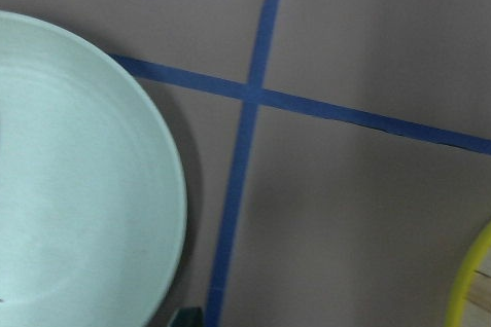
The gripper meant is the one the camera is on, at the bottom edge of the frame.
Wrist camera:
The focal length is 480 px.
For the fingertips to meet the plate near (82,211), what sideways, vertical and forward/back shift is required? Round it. 14 cm left, 1 cm up, 11 cm forward
